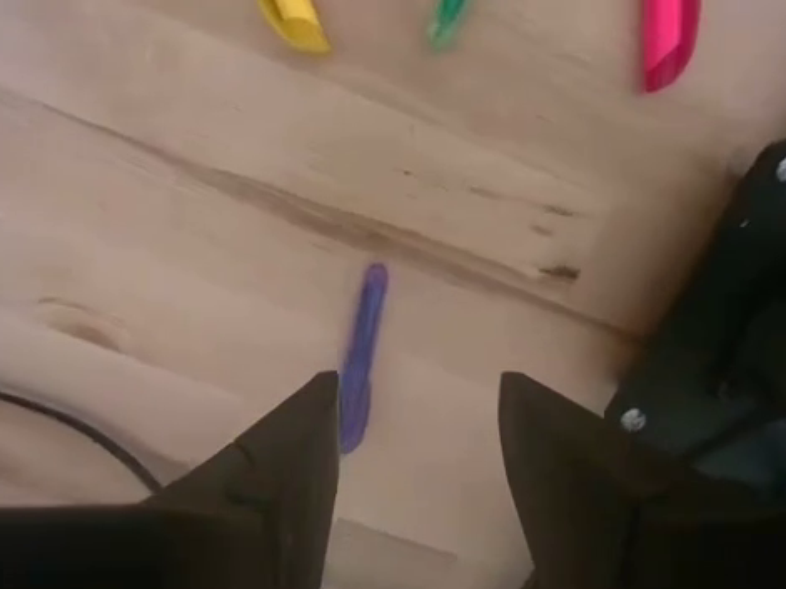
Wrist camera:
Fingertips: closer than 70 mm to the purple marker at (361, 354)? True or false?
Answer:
false
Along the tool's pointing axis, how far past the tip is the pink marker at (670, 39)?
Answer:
approx. 0.110 m
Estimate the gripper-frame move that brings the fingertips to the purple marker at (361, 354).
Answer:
left 0.015 m, down 0.047 m, forward 0.116 m
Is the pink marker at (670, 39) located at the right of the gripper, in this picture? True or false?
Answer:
true
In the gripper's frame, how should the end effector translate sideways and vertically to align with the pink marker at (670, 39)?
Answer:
right 0.093 m, up 0.076 m
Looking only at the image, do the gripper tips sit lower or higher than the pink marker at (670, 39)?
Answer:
lower
